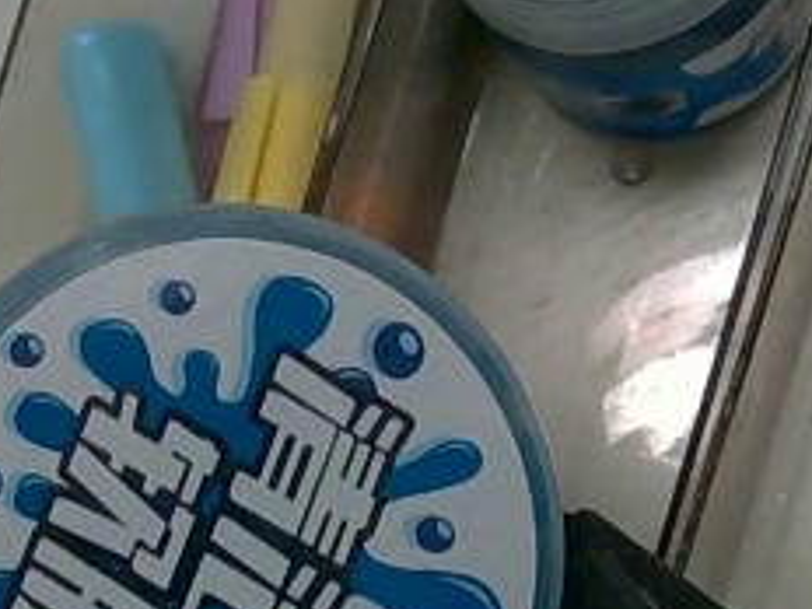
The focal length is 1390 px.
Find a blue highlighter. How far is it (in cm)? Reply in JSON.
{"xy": [117, 71], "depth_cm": 29.4}
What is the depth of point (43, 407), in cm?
12.1
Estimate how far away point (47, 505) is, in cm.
12.1
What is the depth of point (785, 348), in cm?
27.3
